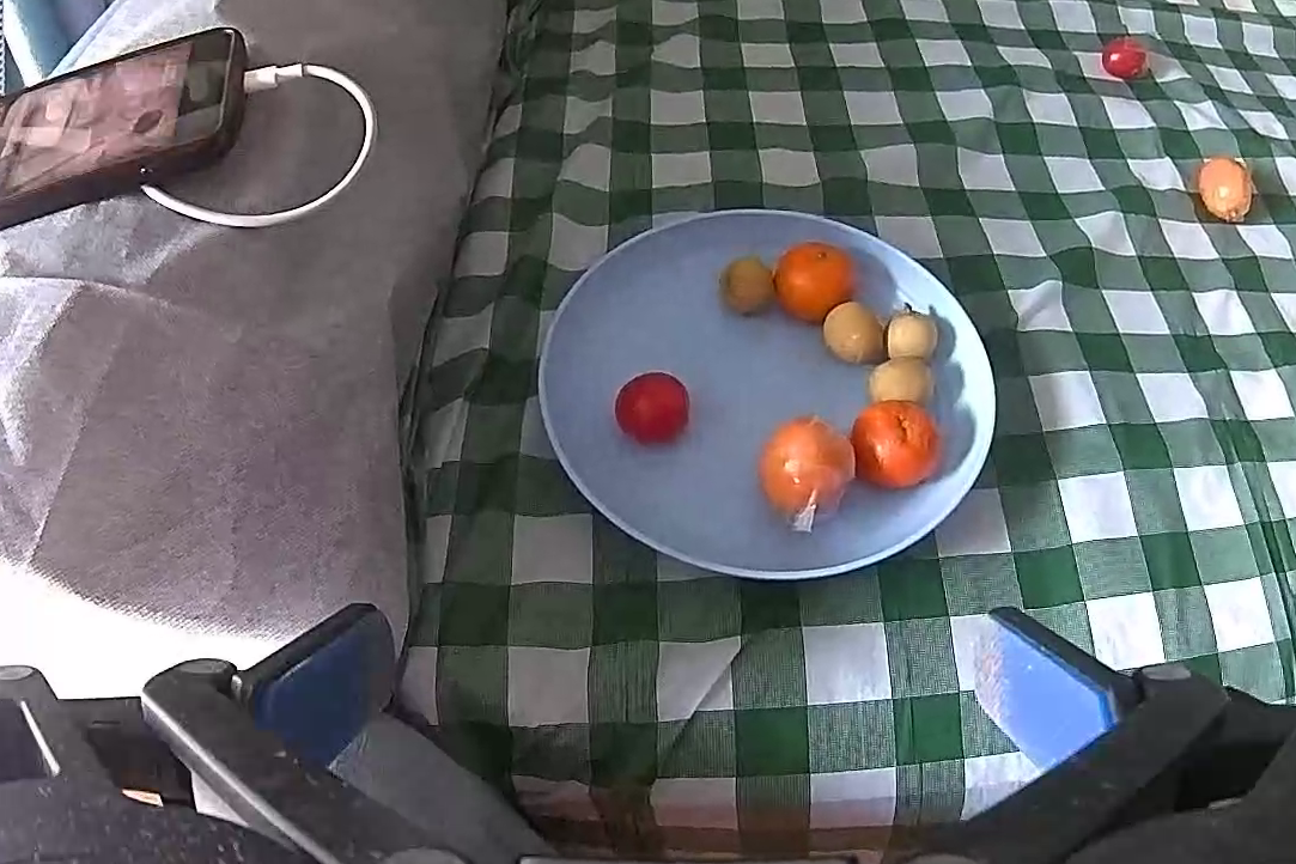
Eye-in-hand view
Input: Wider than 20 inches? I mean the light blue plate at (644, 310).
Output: No
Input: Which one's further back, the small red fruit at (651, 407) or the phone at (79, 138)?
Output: The small red fruit
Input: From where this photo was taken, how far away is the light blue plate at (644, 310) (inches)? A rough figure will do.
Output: 16 inches
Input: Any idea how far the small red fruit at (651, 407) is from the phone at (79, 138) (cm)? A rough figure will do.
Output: 25 centimeters
